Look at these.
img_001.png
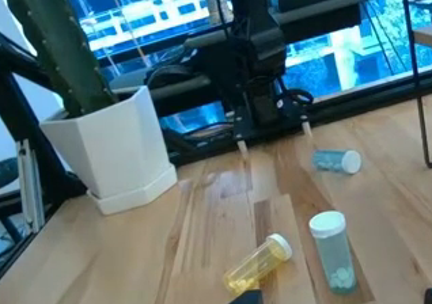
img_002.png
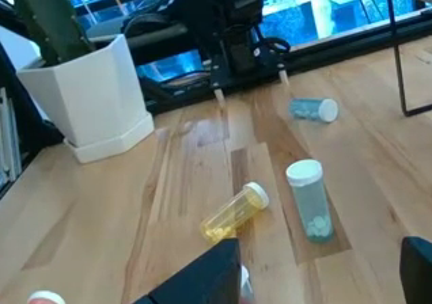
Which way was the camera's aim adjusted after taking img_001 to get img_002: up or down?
Down.
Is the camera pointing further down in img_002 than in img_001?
Yes.
